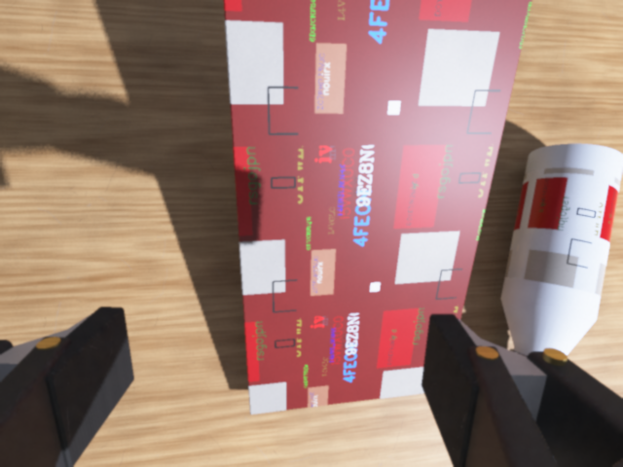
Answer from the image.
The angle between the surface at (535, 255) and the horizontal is 64°.
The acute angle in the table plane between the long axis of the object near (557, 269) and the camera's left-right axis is 77°.
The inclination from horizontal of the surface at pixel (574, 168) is 38°.
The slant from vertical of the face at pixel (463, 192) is 64°.
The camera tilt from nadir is 9°.
